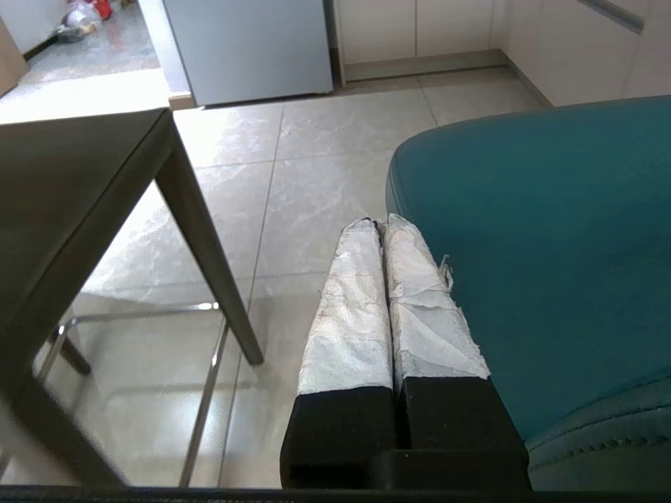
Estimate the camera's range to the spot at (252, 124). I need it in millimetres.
1920 millimetres
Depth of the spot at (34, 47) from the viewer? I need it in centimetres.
305.9 centimetres
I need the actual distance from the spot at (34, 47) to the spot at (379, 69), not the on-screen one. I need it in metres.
2.510 metres
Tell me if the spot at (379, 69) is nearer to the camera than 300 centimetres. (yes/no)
Yes
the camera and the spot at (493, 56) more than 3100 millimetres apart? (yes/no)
No
